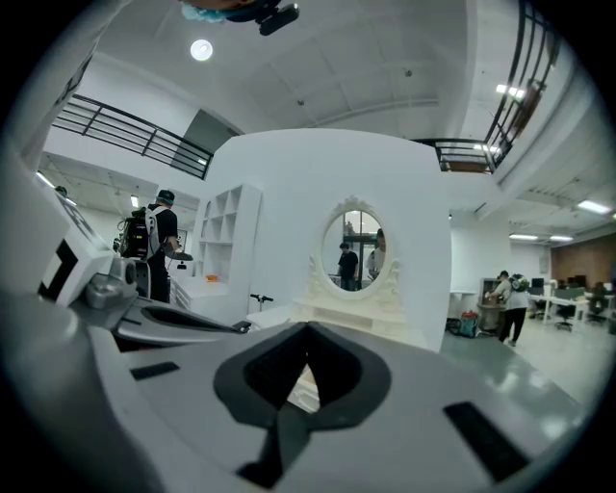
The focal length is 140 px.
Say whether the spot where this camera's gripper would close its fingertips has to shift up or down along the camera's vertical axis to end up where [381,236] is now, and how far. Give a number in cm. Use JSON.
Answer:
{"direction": "up", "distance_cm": 13.8}

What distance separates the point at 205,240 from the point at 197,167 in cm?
253.3

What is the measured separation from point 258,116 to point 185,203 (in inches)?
130.82

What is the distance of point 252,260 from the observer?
1.483 meters

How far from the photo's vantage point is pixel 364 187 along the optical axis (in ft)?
3.214

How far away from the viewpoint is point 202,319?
0.119 m

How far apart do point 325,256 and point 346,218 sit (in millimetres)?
328

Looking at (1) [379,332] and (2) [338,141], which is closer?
(1) [379,332]

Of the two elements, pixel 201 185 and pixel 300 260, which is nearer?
pixel 300 260

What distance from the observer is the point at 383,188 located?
2.992 feet

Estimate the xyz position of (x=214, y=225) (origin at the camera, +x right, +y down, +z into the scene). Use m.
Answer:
(-1.224, -0.299, 1.653)

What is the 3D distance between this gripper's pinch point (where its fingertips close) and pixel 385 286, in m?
0.872

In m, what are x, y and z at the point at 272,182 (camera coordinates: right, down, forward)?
(-0.404, -0.732, 1.484)

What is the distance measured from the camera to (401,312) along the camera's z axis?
0.740 m

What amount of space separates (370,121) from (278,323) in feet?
17.147

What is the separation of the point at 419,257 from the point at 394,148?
83.8 centimetres

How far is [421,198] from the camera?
0.790 m

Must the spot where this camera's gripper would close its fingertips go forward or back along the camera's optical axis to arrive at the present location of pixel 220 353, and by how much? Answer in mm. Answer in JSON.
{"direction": "back", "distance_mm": 55}

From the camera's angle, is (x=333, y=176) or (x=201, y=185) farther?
(x=201, y=185)

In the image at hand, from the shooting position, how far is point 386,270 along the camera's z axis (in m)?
0.826

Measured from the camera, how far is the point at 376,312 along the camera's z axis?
0.801m

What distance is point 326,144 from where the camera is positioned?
119.6 cm

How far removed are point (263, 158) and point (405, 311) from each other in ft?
7.133

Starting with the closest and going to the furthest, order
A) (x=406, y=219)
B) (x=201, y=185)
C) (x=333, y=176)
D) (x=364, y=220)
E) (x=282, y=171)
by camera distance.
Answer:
1. (x=406, y=219)
2. (x=364, y=220)
3. (x=333, y=176)
4. (x=282, y=171)
5. (x=201, y=185)

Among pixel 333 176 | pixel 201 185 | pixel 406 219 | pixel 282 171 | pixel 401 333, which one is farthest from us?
pixel 201 185

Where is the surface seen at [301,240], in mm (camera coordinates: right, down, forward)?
(-66, -73, 1192)

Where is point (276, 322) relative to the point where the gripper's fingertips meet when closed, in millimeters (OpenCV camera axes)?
(-190, 383, 696)
